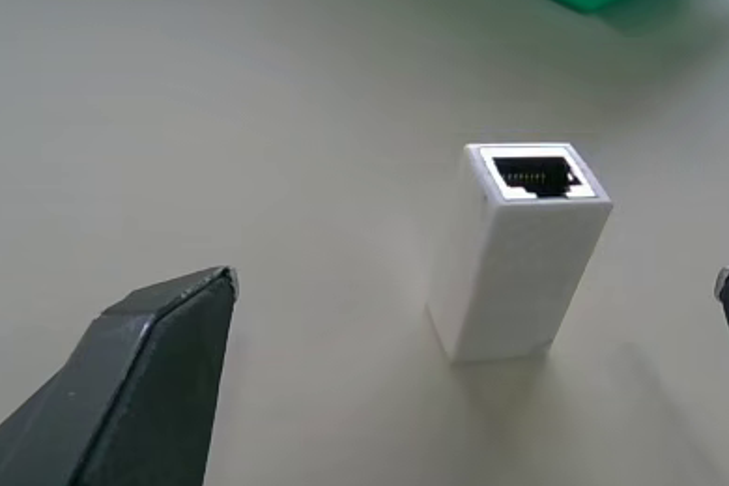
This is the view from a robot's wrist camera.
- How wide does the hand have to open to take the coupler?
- around 0.025 metres
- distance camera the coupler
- around 0.115 metres
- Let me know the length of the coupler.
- around 0.039 metres
